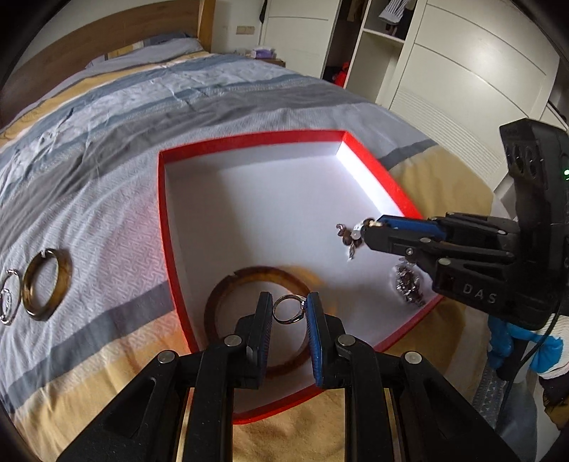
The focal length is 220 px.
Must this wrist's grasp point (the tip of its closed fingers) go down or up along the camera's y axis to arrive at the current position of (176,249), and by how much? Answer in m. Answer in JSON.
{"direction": "up", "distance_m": 0.030}

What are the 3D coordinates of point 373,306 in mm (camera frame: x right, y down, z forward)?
(67, 51, 161)

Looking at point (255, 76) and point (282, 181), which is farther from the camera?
point (255, 76)

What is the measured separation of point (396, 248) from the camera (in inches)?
5.36

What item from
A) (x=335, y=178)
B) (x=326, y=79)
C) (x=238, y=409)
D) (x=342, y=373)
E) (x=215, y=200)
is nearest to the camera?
(x=342, y=373)

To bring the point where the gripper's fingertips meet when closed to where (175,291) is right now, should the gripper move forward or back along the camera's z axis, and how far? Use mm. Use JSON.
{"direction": "back", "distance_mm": 23}

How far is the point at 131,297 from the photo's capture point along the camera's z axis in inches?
4.92

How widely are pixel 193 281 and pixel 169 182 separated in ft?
0.33

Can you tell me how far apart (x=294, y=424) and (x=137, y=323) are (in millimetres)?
122

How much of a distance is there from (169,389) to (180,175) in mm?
182

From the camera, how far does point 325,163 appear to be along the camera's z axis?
24.4 cm

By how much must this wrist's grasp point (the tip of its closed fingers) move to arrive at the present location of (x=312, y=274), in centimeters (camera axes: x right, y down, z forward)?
(1.8, -1.0, 3.7)

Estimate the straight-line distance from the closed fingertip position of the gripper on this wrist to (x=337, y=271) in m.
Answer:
0.06

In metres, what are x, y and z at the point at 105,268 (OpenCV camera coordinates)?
(-0.149, 0.021, 0.131)

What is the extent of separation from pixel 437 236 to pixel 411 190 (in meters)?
0.14

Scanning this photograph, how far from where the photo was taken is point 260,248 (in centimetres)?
17.0

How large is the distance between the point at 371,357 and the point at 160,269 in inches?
5.86

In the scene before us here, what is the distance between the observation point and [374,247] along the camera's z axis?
0.15 meters

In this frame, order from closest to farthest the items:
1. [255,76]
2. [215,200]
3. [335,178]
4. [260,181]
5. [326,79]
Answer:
[215,200] < [260,181] < [335,178] < [255,76] < [326,79]

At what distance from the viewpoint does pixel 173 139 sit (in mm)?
237

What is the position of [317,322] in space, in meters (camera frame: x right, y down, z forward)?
(0.012, 0.035, 0.092)

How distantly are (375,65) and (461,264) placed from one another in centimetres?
174.7

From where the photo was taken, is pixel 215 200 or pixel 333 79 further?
pixel 333 79

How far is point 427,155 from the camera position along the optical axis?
33.2 cm

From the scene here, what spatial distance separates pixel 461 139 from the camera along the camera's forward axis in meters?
0.76

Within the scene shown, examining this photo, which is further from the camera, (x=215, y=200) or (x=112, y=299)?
(x=215, y=200)

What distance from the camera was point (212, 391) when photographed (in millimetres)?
52
